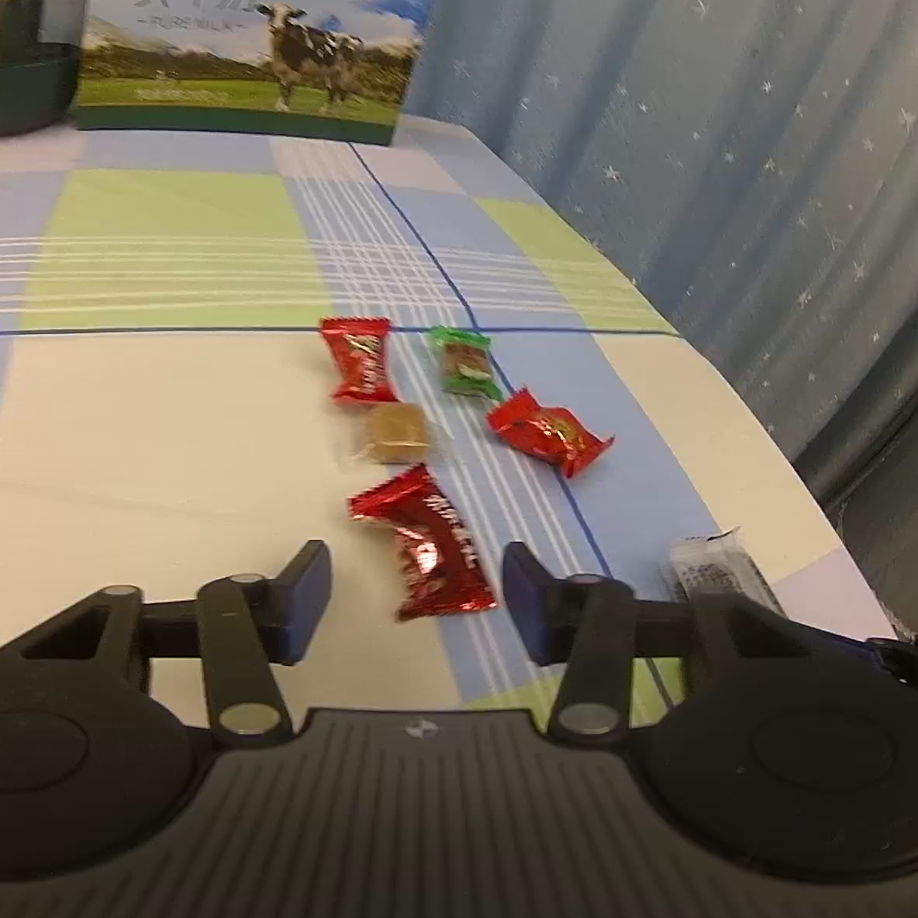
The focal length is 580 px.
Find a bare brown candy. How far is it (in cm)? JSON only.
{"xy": [395, 434], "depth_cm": 21.1}
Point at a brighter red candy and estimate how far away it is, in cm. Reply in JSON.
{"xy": [547, 430], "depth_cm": 23.0}
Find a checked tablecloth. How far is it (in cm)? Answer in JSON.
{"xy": [125, 426], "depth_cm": 18.8}
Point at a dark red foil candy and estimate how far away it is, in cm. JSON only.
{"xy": [430, 550], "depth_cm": 17.3}
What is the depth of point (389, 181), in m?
0.410
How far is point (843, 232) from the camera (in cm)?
72.2
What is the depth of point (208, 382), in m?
0.215
